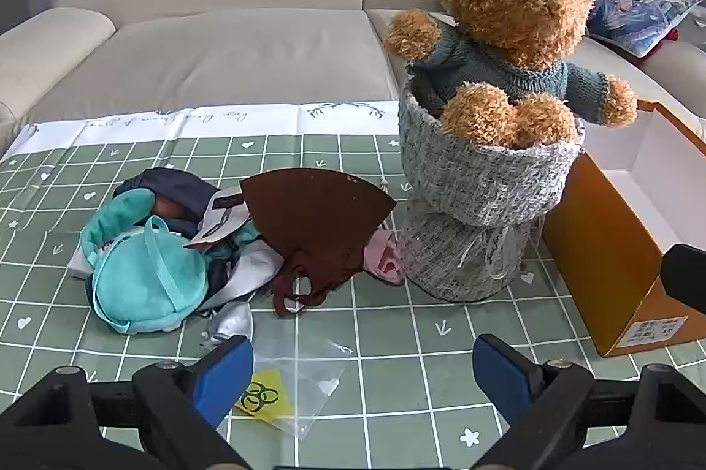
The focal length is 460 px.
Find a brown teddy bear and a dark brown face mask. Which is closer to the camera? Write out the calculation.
Brown teddy bear: pixel (508, 33), depth ≈ 27.7 cm
Dark brown face mask: pixel (321, 219), depth ≈ 39.3 cm
Depths: 27.7 < 39.3
Answer: brown teddy bear
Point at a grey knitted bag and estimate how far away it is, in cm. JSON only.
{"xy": [474, 210], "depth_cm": 30.3}
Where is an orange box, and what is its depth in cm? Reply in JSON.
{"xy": [648, 188], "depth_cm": 52.8}
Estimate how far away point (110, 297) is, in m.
0.321
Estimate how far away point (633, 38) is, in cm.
100.9
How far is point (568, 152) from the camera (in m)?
0.270
